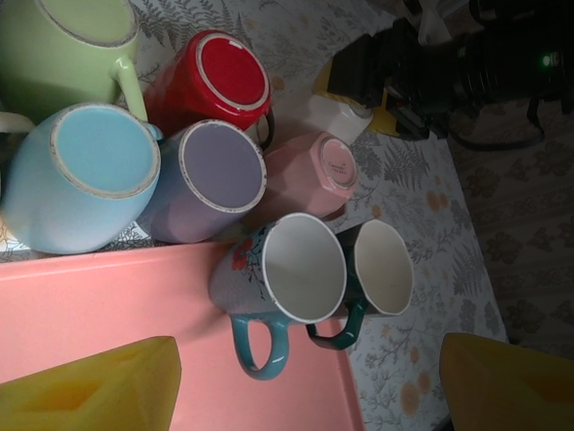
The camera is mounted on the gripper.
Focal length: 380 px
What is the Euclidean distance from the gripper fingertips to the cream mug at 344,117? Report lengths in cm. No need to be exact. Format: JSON {"answer_cm": 30}
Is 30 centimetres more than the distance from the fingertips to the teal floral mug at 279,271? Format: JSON {"answer": true}
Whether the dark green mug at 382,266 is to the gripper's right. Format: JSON {"answer": true}
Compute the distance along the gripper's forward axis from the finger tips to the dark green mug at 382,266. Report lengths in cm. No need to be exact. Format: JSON {"answer_cm": 24}
